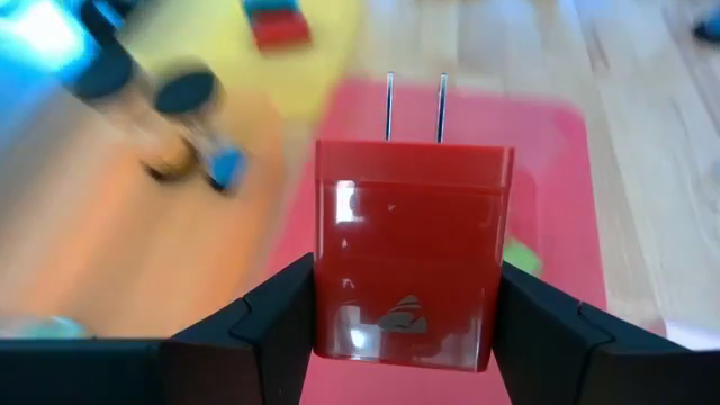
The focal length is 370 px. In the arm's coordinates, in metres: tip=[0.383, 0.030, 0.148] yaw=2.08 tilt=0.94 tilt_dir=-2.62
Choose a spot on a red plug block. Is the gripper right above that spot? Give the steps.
Red plug block: at (407, 253)
Spot straight below the gripper: (397, 269)
Offset right in the picture ≈ 0.001 m
Offset up in the picture ≈ -0.007 m (measured in the arm's xy plane; from this camera angle, the point appears above the landing spot)
Picture right, in the arm's axes = (cos(yaw), sin(yaw)) = (cos(2.08), sin(2.08)) = (-0.487, 0.873)
Picture up, in the arm's axes = (-sin(yaw), cos(yaw)) = (-0.873, -0.487)
Move = offset right * picture right + offset up * picture up = 0.001 * (-0.487, 0.873) + (-0.007) * (-0.873, -0.487) = (0.006, 0.004) m
New position = tip + move = (0.383, 0.030) + (0.006, 0.004) = (0.389, 0.034) m
Length of the move = sqrt(0.006^2 + 0.004^2) = 0.007 m
Lined up (within 0.02 m)? 0.007 < 0.02, so yes
